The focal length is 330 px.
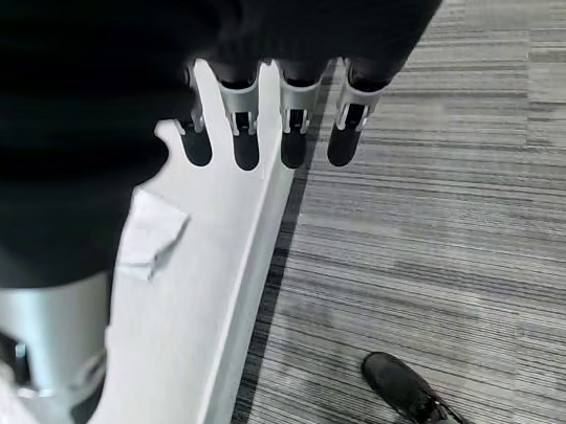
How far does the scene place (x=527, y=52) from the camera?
0.73 m

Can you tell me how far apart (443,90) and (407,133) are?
125 mm

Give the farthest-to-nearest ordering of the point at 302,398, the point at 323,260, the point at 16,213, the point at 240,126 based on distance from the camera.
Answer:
the point at 323,260 > the point at 302,398 > the point at 240,126 > the point at 16,213

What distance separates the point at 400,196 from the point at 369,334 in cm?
27.6

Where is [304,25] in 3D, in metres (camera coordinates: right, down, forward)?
(0.004, -0.038, 0.070)

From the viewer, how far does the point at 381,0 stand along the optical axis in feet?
0.22

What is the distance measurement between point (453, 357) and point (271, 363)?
30.9 centimetres

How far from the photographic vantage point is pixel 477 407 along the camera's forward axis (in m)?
0.52

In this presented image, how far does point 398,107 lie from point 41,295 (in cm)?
79.7

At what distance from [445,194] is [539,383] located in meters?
0.34

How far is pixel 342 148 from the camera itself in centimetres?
16.0

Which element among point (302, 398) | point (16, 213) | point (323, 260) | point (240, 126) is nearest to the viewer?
point (16, 213)

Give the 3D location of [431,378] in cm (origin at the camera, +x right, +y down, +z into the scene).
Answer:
(24.4, 27.5, 54.8)

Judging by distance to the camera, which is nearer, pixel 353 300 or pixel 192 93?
pixel 192 93

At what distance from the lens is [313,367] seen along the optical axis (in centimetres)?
58.9

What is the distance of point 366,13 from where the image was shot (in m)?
0.07

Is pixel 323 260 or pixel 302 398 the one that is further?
pixel 323 260

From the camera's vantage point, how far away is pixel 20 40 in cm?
4.4

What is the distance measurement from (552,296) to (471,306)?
12.3 cm

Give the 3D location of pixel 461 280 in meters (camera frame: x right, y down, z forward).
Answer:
(0.312, 0.120, 0.595)

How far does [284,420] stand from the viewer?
567 millimetres

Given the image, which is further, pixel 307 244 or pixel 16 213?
pixel 307 244

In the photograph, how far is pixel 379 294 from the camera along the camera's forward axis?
0.61 metres
